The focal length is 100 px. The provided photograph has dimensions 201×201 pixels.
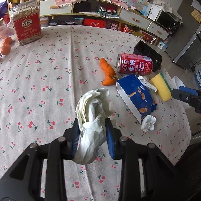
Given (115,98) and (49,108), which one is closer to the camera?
(49,108)

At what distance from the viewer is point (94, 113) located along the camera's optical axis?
3.77 inches

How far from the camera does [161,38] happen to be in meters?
1.109

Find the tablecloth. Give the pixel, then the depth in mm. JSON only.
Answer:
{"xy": [34, 86], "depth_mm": 157}

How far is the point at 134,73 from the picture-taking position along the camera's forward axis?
21.9 cm

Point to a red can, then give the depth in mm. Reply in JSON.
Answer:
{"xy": [135, 65], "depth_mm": 200}

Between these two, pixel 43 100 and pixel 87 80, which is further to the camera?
pixel 87 80

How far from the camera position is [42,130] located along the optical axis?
13.2 centimetres

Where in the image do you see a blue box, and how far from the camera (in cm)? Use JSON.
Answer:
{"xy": [136, 96], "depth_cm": 19.5}

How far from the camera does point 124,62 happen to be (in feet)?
0.655

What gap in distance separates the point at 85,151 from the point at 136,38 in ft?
1.663

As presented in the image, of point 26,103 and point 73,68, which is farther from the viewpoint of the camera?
point 73,68

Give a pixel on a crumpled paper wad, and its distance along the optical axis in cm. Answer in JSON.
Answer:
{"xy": [94, 114], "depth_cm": 9.5}

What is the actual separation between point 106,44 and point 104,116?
10.56 inches

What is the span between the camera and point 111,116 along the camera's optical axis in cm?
18.2

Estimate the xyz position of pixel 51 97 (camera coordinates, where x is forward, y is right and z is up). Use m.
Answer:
(0.159, -0.091, 0.004)

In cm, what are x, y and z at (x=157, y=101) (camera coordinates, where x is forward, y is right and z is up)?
(23.6, 16.4, -0.5)

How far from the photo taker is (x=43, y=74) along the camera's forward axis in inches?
6.83

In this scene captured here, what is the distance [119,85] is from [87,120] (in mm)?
125

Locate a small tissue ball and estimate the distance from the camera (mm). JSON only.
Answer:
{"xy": [148, 122], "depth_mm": 176}

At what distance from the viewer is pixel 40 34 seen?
0.209m

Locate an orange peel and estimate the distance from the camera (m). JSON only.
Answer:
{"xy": [107, 72], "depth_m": 0.200}

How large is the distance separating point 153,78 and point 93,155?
7.51 inches
